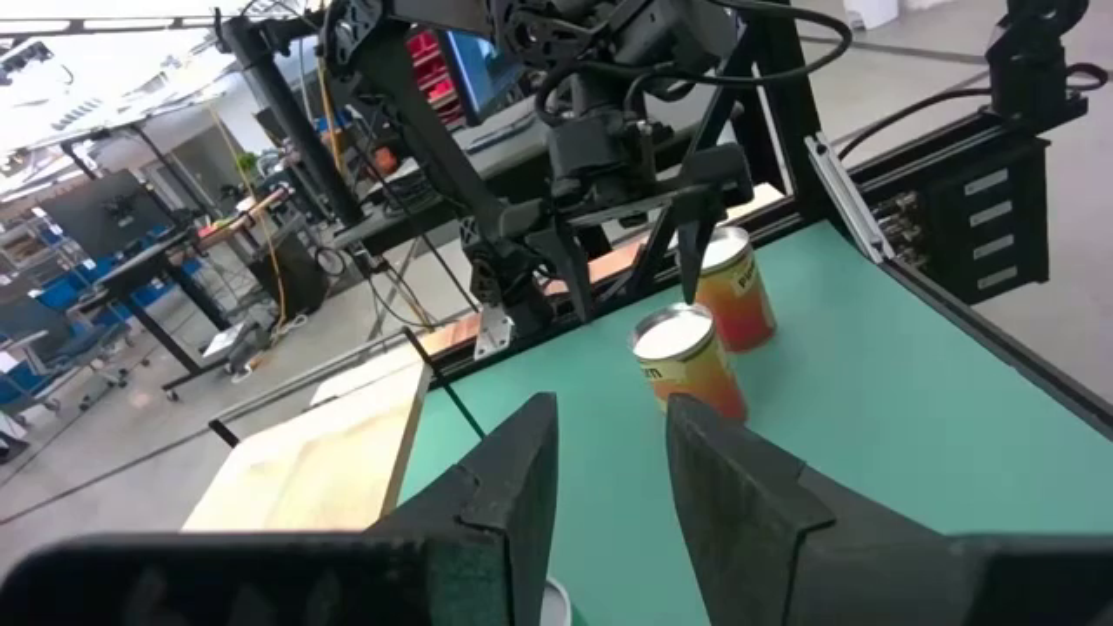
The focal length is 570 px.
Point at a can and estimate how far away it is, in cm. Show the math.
Position in the image: (673, 339)
Edges: (650, 384), (725, 356)
Size in the image = sqrt((725 - 650)**2 + (384 - 356)**2) = 80 px
Actual size ~ 6.0 cm
Depth = focal length * actual size / size in the image = 570 * 6.0 / 80 = 42.8 cm
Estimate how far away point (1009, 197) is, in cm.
62.2
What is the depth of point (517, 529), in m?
0.063
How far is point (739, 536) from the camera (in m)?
0.071
